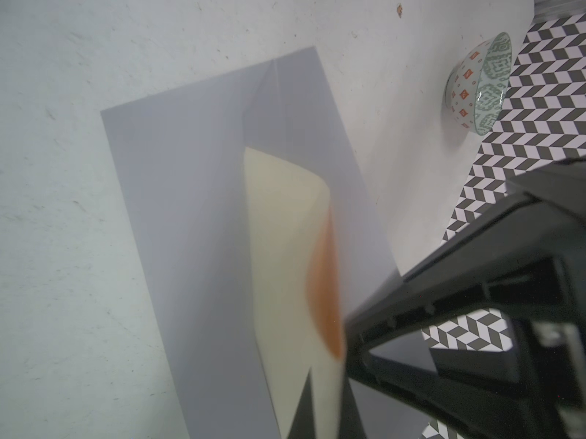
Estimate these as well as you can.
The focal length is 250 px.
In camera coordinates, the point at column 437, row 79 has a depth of 39 cm.
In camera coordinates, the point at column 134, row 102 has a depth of 15 cm.
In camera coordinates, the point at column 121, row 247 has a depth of 17 cm.
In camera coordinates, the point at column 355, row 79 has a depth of 27 cm.
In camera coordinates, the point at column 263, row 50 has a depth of 19 cm.
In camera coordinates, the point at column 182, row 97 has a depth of 16 cm.
